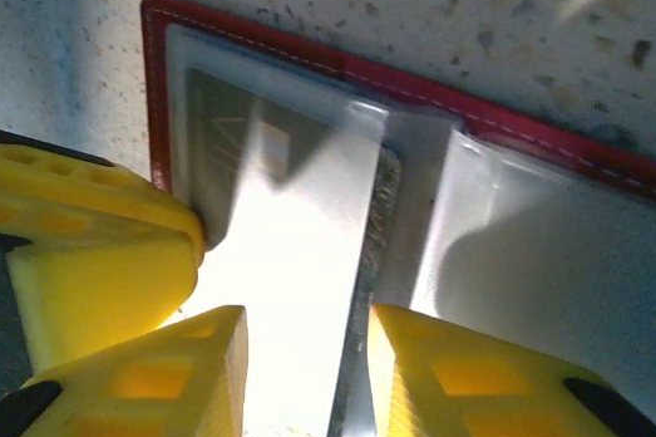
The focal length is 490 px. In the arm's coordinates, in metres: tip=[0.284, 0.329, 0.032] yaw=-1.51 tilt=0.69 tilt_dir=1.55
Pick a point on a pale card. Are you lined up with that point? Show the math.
Pale card: pixel (286, 255)
Spot straight below the gripper: (349, 292)
Error right in the image ~ -0.018 m
Error up in the image ~ 0.002 m
Image right, in the arm's axes = (cos(yaw), sin(yaw)) = (cos(-1.51), sin(-1.51)) = (0.061, -0.998)
Image up, in the arm's axes = (-sin(yaw), cos(yaw)) = (0.998, 0.061)
Move = error right * image right + error up * image up = -0.018 * (0.061, -0.998) + 0.002 * (0.998, 0.061) = (0.001, 0.018) m
Goal = tip + move = (0.284, 0.329) + (0.001, 0.018) = (0.285, 0.347) m
Length of the move = sqrt(0.001**2 + 0.018**2) = 0.018 m
Lined up (within 0.02 m)? 0.018 < 0.02, so yes
